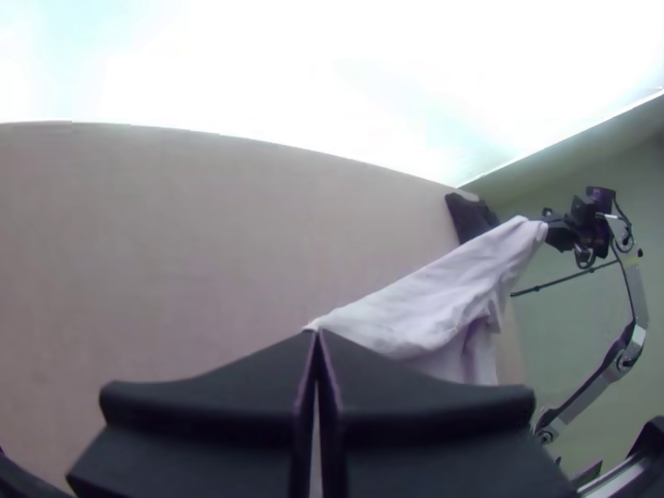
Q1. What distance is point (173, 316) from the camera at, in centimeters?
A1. about 20.3 cm

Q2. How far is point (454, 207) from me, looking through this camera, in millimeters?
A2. about 656 mm

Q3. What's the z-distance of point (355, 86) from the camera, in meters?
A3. about 0.454 m

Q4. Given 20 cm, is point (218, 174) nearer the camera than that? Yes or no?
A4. no

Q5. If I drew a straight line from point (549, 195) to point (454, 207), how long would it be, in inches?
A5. about 58.6 in

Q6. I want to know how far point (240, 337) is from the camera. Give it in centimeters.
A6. about 23.6 cm

